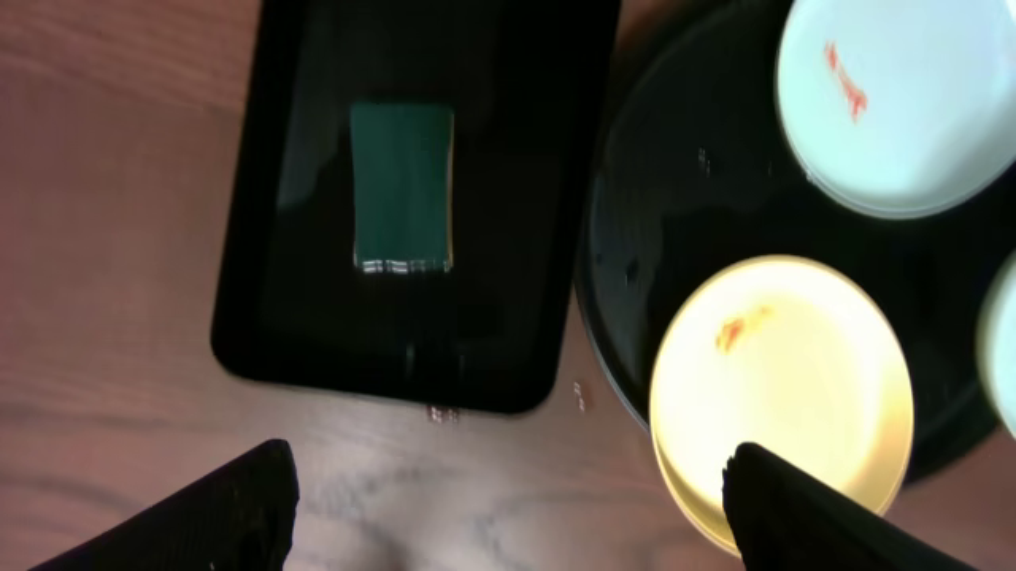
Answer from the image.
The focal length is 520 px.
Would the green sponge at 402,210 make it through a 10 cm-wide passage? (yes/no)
yes
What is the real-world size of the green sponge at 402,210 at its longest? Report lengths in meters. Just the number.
0.095
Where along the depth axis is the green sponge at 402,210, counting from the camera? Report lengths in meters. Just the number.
0.288
